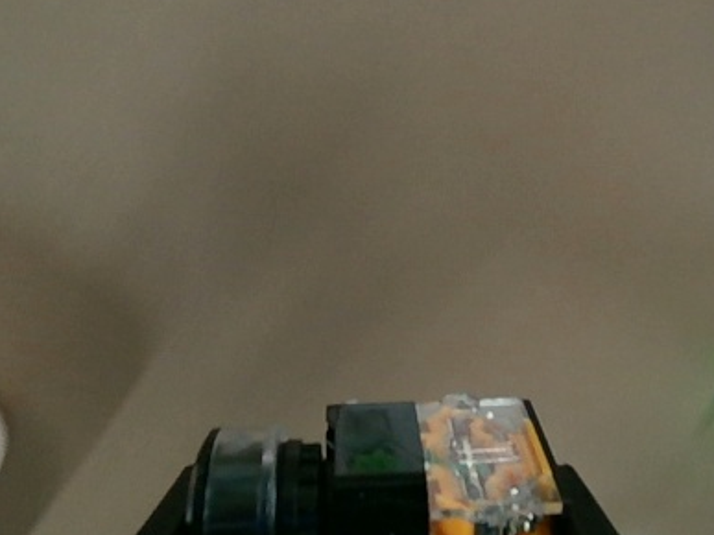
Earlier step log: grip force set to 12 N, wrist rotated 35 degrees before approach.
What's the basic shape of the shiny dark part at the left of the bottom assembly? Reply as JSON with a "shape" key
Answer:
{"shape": "cylinder"}
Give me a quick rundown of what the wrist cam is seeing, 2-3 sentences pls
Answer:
Most of the frame is a plain, blurry beige-brown surface with soft shadows across it. At the bottom edge there's a dark assembly with a shiny cylindrical part on the left and a clear, glossy section with orange showing through on the right. A small pale object is just cut off at the left edge.
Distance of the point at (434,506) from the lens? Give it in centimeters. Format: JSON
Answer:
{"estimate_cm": 12.3}
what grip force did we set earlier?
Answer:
12 N
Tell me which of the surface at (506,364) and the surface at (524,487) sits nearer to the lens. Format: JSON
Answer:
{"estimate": "surface at (524,487)"}
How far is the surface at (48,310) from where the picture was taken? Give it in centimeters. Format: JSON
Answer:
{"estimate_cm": 49.7}
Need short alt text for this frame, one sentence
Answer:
Blurry beige surface with dark, clear and orange hardware along the bottom edge.
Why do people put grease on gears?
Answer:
Grease cuts friction and wear between the teeth so the gears run smoother and last longer.
